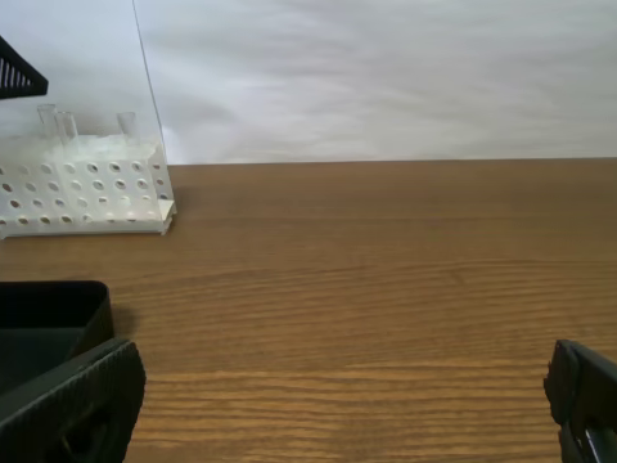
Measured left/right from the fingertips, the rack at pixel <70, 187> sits twenty-nine centimetres to the left.
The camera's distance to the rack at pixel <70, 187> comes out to forty-three centimetres.
